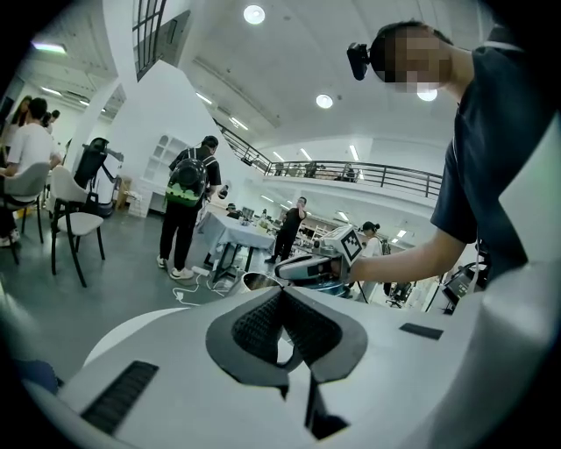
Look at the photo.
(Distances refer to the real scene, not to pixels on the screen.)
point-to-point distance pixel (178,278)–pixel (242,105): 8.9 m
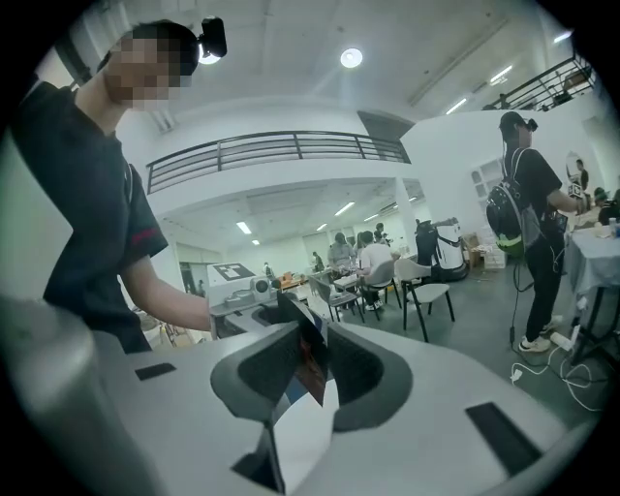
point-to-point distance pixel (197,152)–pixel (189,179): 0.6 m
